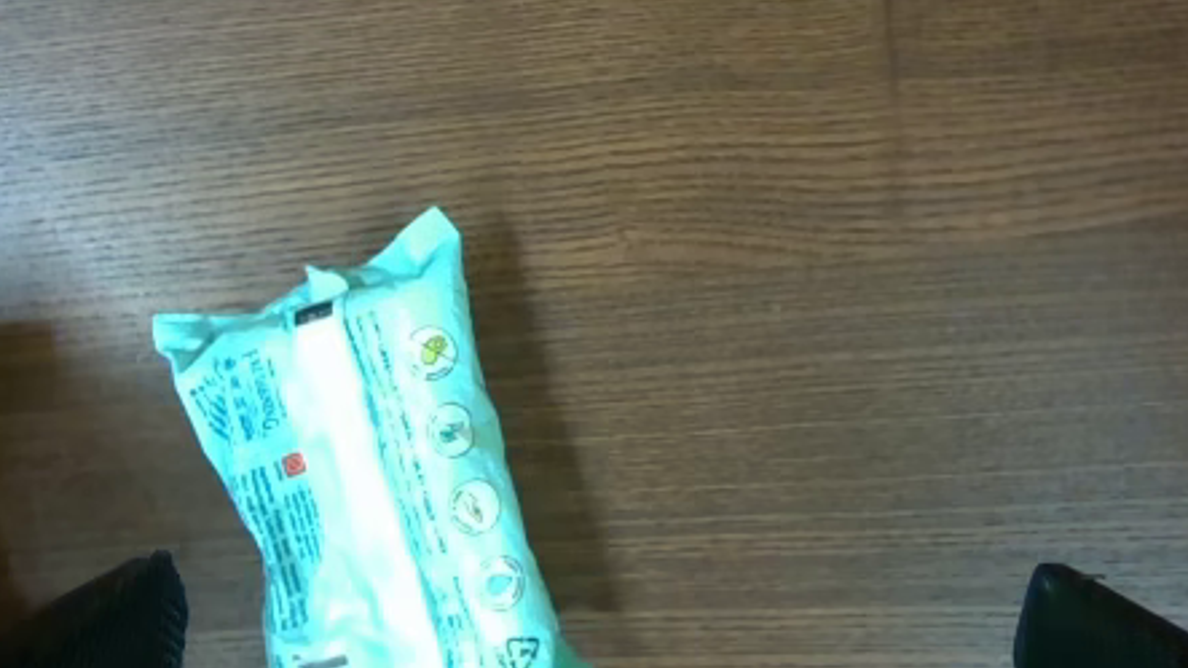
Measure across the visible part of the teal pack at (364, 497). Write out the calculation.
Physical size ≈ 6.5 cm
Opposite edges: (249, 533), (503, 454)
Size in pixels = √((503 - 249)² + (533 - 454)²) = 266 px
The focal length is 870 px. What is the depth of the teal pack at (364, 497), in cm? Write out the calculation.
Distance from the camera = focal length × physical size / size in pixels = 870 × 6.5 / 266 = 21.3 cm
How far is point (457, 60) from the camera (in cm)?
23.6
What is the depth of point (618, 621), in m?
0.233
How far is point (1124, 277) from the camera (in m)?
0.231
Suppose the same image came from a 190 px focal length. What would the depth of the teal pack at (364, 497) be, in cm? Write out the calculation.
Distance from the camera = focal length × physical size / size in pixels = 190 × 6.5 / 266 = 4.6 cm
